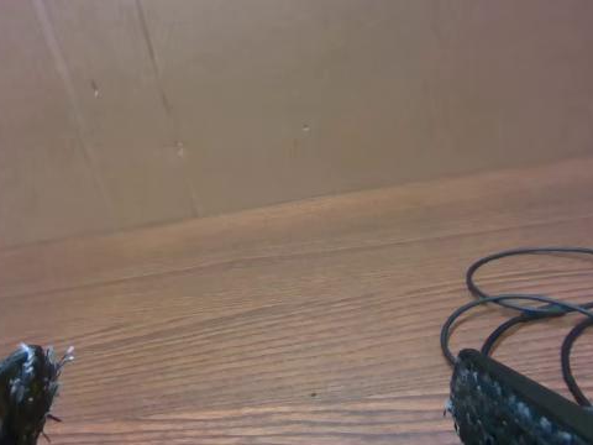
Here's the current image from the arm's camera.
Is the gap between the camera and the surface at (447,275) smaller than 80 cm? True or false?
True.
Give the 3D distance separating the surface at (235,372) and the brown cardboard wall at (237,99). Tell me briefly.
It's about 38.4 cm.
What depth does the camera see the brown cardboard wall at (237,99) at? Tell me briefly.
The camera is 56.9 cm from the brown cardboard wall at (237,99).
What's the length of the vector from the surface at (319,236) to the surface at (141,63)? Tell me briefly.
Best guess: 34.5 cm.
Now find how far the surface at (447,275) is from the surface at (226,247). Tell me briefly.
Roughly 27.3 cm.
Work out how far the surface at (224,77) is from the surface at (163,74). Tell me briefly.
8.7 cm
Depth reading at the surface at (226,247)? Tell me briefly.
53.5 cm or so.
